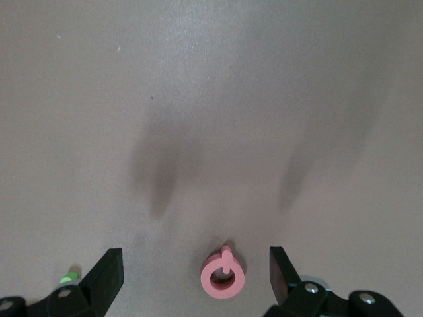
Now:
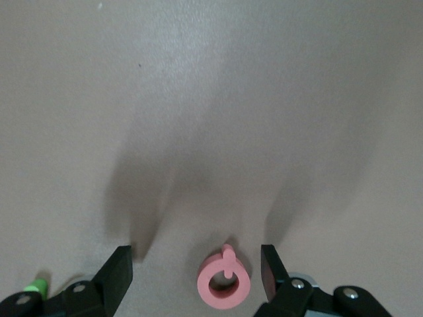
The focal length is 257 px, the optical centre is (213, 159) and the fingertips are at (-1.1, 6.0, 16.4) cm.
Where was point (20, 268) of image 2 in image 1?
[57, 263]
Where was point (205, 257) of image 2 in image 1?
[207, 256]
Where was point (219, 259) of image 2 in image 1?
[218, 258]
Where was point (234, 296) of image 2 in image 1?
[231, 288]
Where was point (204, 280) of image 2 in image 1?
[206, 275]
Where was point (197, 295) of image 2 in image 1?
[200, 287]
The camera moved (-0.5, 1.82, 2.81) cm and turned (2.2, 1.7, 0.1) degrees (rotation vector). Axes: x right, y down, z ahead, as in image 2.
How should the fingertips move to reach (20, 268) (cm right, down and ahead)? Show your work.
Match in image 1: (57, 263)
Lens distortion: small
With the camera's turn undone = (57, 263) rotated by (-2.2, -1.7, -0.1) degrees = (44, 277)
Disparity in x = 44 − 20 = 24 px
Pixels from centre = 44 − 213 = -169 px
Depth = (focal length × move right − pixels from centre × move ahead) ÷ disparity = (257 × (-0.5) − (-169) × 2.81) ÷ 24 = (-128.5 − (-474.89)) ÷ 24 = 346.39 ÷ 24 = 14.4 cm
Right of the camera = (x − centre x) × depth ÷ focal length = (20 − 213) × 14.4 ÷ 257 = -10.8 cm
Down from the camera = (y − centre y) × depth ÷ focal length = (268 − 159) × 14.4 ÷ 257 = 6.1 cm
Offset = (right, down, depth) − fingertips = (-10.8, 6.1, 14.4) − (-1.1, 6.0, 16.4) = (-9.7, 0.1, -2.0) cm
Between the fingers? no
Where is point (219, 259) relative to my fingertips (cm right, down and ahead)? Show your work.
Match in image 1: (218, 258)
Lens distortion: small
With the camera's turn undone = (218, 258) rotated by (-2.2, -1.7, -0.1) degrees = (211, 269)
Disparity in y = 269 − 259 = 10 px
Pixels from centre = 269 − 159 = 110 px
Depth = (focal length × move down − pixels from centre × move ahead) ÷ disparity = (257 × 1.82 − 110 × 2.81) ÷ 10 = (467.74 − 309.1) ÷ 10 = 158.64 ÷ 10 = 15.9 cm
Right of the camera = (x − centre x) × depth ÷ focal length = (219 − 213) × 15.9 ÷ 257 = 0.4 cm
Down from the camera = (y − centre y) × depth ÷ focal length = (259 − 159) × 15.9 ÷ 257 = 6.2 cm
Offset = (right, down, depth) − fingertips = (0.4, 6.2, 15.9) − (-1.1, 6.0, 16.4) = (1.5, 0.2, -0.5) cm
Between the fingers? yes
